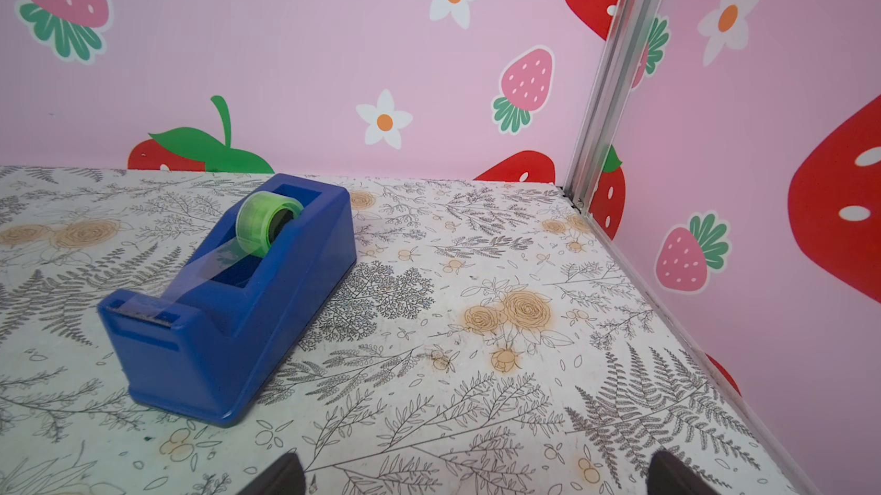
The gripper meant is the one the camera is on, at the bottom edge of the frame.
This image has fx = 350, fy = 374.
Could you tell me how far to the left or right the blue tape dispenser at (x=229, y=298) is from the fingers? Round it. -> 13 cm left
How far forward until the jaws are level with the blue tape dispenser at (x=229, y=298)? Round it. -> 10 cm
